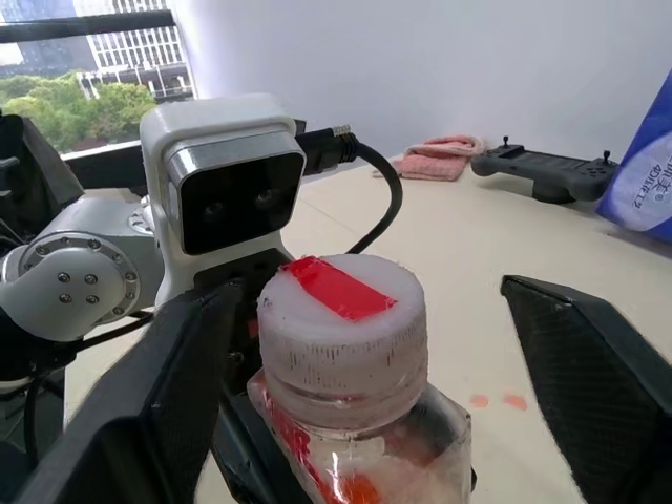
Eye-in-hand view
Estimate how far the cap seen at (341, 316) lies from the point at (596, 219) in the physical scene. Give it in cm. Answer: 61.7 centimeters
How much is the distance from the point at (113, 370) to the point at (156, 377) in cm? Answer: 0.8 centimeters
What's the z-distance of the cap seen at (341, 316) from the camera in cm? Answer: 9.4 centimeters
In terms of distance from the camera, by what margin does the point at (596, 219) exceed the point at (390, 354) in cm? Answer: 49.0 centimeters
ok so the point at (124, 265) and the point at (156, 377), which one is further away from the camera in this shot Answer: The point at (124, 265)
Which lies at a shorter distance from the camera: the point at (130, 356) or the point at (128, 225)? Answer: The point at (130, 356)
